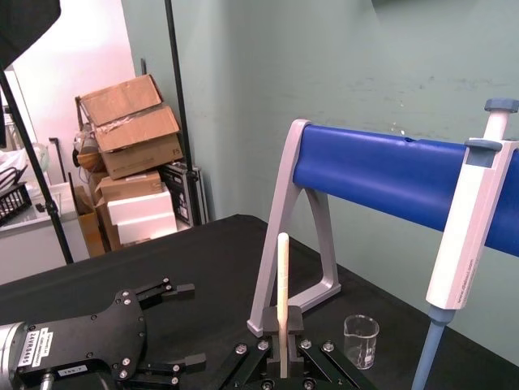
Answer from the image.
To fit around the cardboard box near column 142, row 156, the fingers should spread 14.8 centimeters.
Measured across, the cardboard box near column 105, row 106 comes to 14.9 centimeters.
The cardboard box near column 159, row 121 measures 12.8 centimeters across.
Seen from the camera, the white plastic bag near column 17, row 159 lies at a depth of 107.0 centimeters.
